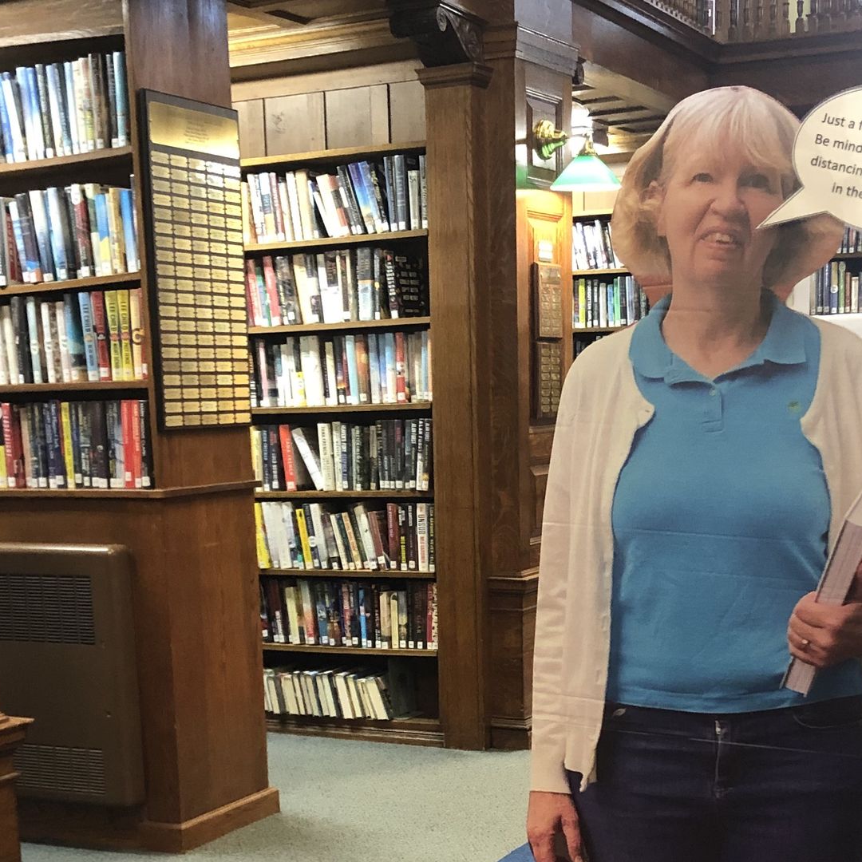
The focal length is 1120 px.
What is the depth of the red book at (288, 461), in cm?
416.4
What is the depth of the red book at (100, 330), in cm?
316.6
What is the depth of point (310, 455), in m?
4.13
